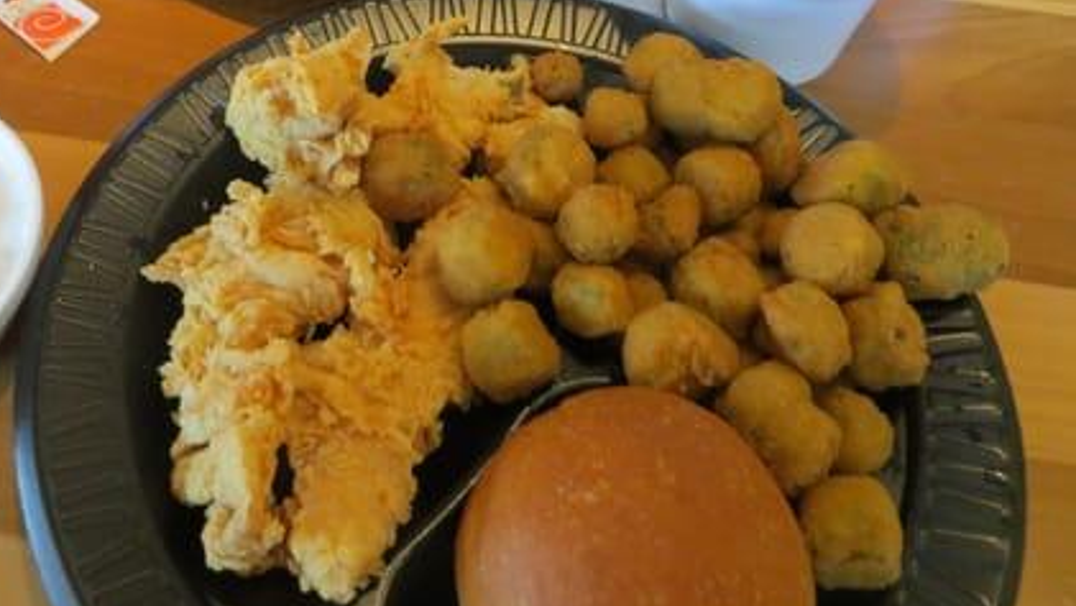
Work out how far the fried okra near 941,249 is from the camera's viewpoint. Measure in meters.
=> The fried okra near 941,249 sits about 0.448 meters away.
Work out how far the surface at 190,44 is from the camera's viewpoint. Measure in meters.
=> The surface at 190,44 sits about 0.561 meters away.
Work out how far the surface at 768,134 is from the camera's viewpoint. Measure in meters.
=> The surface at 768,134 sits about 0.471 meters away.
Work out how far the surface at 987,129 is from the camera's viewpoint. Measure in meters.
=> The surface at 987,129 sits about 0.536 meters away.
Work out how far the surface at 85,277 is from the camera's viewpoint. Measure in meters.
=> The surface at 85,277 sits about 0.465 meters away.
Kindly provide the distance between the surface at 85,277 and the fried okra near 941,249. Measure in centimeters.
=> I'd say 23.9 centimeters.
